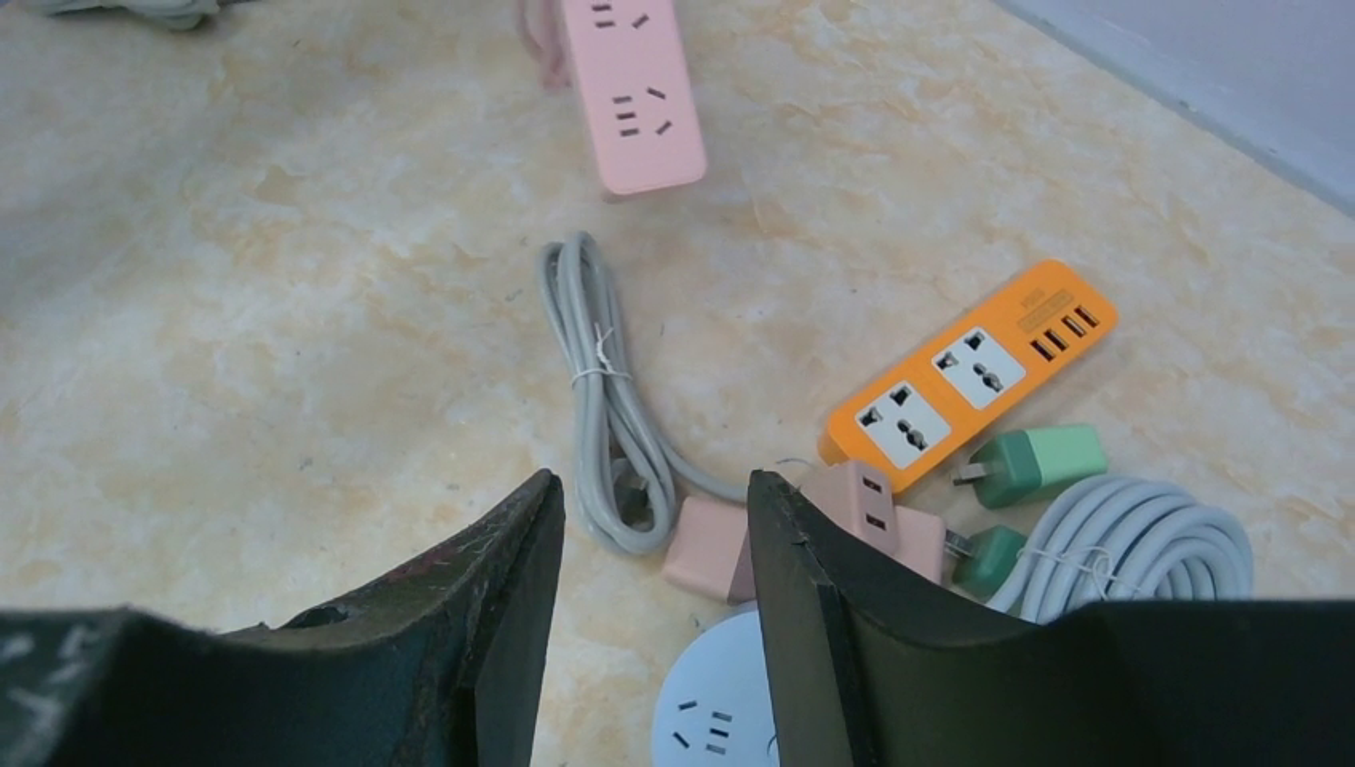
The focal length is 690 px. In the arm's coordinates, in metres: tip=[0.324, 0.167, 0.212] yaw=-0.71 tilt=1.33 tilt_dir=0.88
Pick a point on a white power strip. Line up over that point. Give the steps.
White power strip: pixel (713, 710)
Going straight down, the gripper lands at: (682, 618)
Error right in the image ≈ 0.013 m
Error up in the image ≈ -0.041 m
Image right, in the arm's axes = (cos(yaw), sin(yaw)) = (cos(-0.71), sin(-0.71)) = (0.758, -0.652)
Image up, in the arm's axes = (-sin(yaw), cos(yaw)) = (0.652, 0.758)
Move = error right × image right + error up × image up = 0.013 × (0.758, -0.652) + (-0.041) × (0.652, 0.758) = (-0.017, -0.040) m
New position = tip + move = (0.324, 0.167) + (-0.017, -0.040) = (0.307, 0.127) m
Length of the move = √((-0.017)² + (-0.040)²) = 0.043 m
Lined up before moving (within 0.02 m)? 0.043 ≥ 0.02, so no
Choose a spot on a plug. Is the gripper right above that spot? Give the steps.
Plug: pixel (1033, 462)
Going straight down, the gripper lands at: (682, 618)
Error right in the image ≈ 0.155 m
Error up in the image ≈ 0.058 m
Image right, in the arm's axes = (cos(yaw), sin(yaw)) = (cos(-0.71), sin(-0.71)) = (0.758, -0.652)
Image up, in the arm's axes = (-sin(yaw), cos(yaw)) = (0.652, 0.758)
Move = error right × image right + error up × image up = 0.155 × (0.758, -0.652) + 0.058 × (0.652, 0.758) = (0.155, -0.057) m
New position = tip + move = (0.324, 0.167) + (0.155, -0.057) = (0.479, 0.110) m
Length of the move = √(0.155² + (-0.057)²) = 0.165 m
Lined up (within 0.02 m)? 0.165 ≥ 0.02, so no
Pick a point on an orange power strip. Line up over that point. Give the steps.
Orange power strip: pixel (905, 422)
Going straight down, the gripper lands at: (682, 618)
Error right in the image ≈ 0.106 m
Error up in the image ≈ 0.083 m
Image right, in the arm's axes = (cos(yaw), sin(yaw)) = (cos(-0.71), sin(-0.71)) = (0.758, -0.652)
Image up, in the arm's axes = (-sin(yaw), cos(yaw)) = (0.652, 0.758)
Move = error right × image right + error up × image up = 0.106 × (0.758, -0.652) + 0.083 × (0.652, 0.758) = (0.134, -0.006) m
New position = tip + move = (0.324, 0.167) + (0.134, -0.006) = (0.458, 0.161) m
Length of the move = √(0.134² + (-0.006)²) = 0.134 m
Lined up before moving (within 0.02 m)? 0.134 ≥ 0.02, so no
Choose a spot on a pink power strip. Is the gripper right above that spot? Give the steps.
Pink power strip: pixel (623, 35)
Going straight down, the gripper lands at: (682, 618)
Error right in the image ≈ -0.019 m
Error up in the image ≈ 0.197 m
Image right, in the arm's axes = (cos(yaw), sin(yaw)) = (cos(-0.71), sin(-0.71)) = (0.758, -0.652)
Image up, in the arm's axes = (-sin(yaw), cos(yaw)) = (0.652, 0.758)
Move = error right × image right + error up × image up = -0.019 × (0.758, -0.652) + 0.197 × (0.652, 0.758) = (0.114, 0.162) m
New position = tip + move = (0.324, 0.167) + (0.114, 0.162) = (0.438, 0.329) m
Length of the move = √(0.114² + 0.162²) = 0.198 m
Lined up (within 0.02 m)? 0.198 ≥ 0.02, so no
